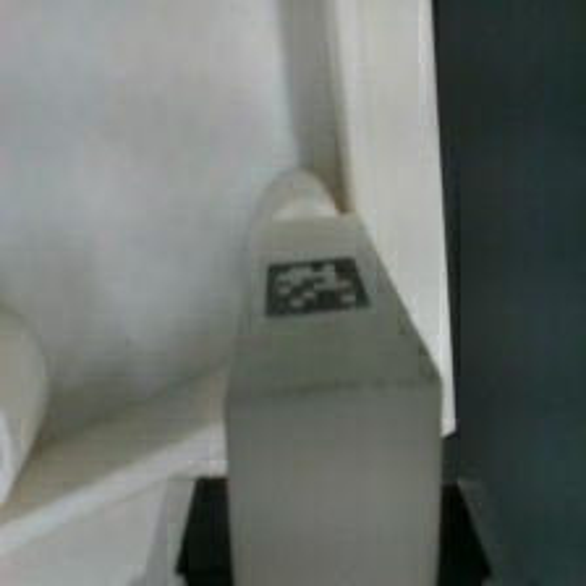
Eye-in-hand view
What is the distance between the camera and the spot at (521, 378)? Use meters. About 0.182m.
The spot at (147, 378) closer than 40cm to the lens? yep
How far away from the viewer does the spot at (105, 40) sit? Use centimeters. Looks like 13.8cm.
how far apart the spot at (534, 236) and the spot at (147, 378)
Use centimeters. 15.9cm
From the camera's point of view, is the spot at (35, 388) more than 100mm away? yep
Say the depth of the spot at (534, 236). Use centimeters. I'd estimate 17.0cm.
